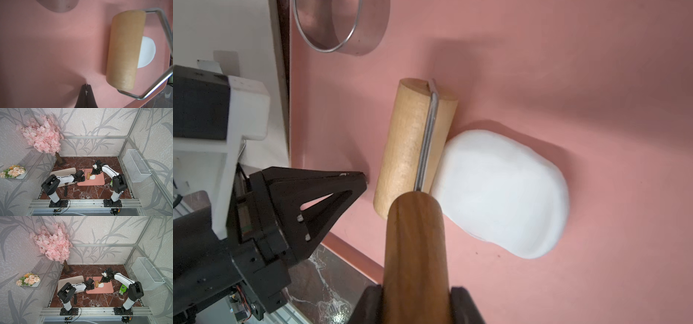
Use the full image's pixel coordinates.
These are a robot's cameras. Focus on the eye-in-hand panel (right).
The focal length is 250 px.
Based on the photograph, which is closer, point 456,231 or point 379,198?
point 379,198

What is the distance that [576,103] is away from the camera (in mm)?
151

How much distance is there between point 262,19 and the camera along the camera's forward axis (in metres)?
0.254

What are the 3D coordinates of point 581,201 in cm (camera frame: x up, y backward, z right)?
(-2.2, -16.1, 9.0)

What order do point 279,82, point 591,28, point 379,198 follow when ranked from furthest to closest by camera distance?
point 279,82 → point 379,198 → point 591,28

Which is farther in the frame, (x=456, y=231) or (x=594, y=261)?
(x=456, y=231)

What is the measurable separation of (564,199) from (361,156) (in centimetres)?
16.8

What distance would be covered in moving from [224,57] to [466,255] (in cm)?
37.2

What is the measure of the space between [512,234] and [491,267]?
3.6 cm

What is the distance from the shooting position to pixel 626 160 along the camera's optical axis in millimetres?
147

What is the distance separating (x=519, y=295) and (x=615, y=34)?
6.62 inches

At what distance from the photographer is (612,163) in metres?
0.150

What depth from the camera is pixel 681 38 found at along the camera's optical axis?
0.126 metres

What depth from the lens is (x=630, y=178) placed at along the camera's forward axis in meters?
0.148

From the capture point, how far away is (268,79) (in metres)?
0.271

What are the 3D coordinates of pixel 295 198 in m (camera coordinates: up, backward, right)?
(-0.026, -0.181, -0.103)

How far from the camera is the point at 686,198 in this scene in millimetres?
140

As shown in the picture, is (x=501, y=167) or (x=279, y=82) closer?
(x=501, y=167)

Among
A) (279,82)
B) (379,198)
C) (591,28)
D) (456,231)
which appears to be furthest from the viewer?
(279,82)

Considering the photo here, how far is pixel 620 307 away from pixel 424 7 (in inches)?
8.77

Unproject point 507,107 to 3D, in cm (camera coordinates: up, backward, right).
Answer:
(3.4, -16.8, 4.8)

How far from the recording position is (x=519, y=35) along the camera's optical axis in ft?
0.507

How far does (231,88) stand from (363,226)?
164mm
